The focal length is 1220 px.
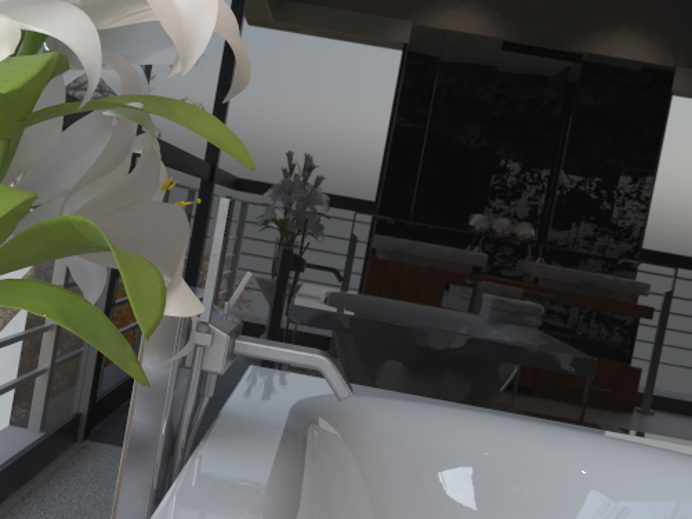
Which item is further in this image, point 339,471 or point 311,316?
point 311,316

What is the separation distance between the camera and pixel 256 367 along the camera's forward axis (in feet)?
9.50

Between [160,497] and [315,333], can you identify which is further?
[315,333]

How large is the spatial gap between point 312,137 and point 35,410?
2348 mm

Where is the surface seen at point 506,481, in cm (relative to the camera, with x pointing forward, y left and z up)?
(274, -35, -49)

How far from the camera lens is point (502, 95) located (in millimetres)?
4090

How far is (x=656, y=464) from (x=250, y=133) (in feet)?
6.19

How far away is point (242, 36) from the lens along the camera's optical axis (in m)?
4.08

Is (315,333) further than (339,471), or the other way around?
(315,333)

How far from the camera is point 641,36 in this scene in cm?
409

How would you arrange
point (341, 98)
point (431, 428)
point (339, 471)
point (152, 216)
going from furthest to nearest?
point (341, 98) > point (431, 428) > point (339, 471) > point (152, 216)

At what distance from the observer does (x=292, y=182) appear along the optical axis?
13.4 feet

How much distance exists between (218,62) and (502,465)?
1.90 m

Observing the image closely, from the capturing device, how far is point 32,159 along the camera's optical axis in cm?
89

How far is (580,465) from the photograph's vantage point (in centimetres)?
275

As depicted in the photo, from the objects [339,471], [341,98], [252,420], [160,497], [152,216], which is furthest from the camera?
[341,98]

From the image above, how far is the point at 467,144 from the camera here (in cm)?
409

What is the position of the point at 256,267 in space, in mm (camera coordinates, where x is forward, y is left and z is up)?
(4102, 302, -26)

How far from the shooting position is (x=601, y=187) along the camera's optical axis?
4.10 metres

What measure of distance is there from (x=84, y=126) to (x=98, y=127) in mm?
11

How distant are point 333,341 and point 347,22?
1057 mm

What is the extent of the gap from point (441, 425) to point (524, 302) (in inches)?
56.0

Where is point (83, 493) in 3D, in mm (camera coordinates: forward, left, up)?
(3397, 741, -662)
